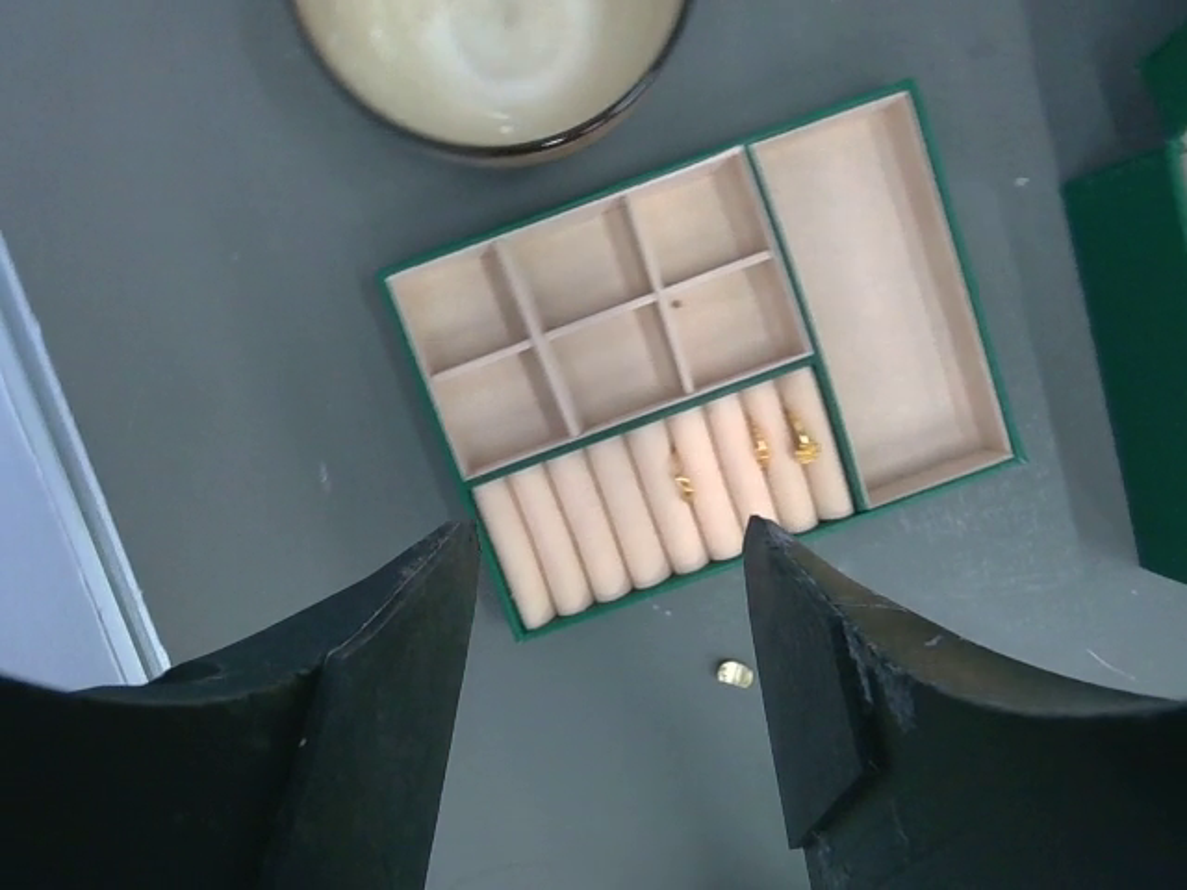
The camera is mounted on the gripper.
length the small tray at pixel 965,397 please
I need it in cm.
21.4 cm
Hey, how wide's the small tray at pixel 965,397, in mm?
134 mm
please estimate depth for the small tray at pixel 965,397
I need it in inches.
11.8 in
